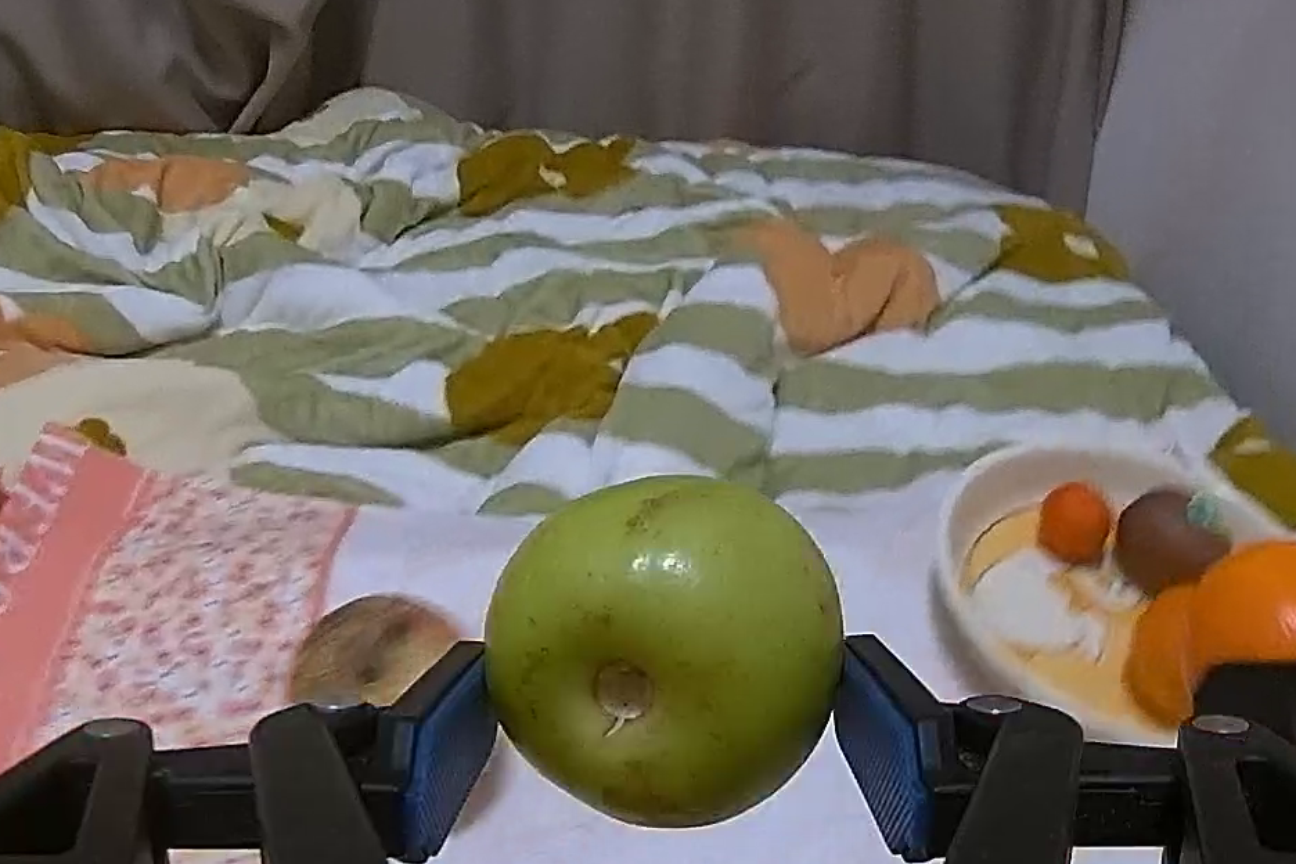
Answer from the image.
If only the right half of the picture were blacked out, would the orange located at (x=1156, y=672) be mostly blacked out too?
Yes.

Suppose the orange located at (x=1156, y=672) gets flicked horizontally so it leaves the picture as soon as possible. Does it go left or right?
Right.

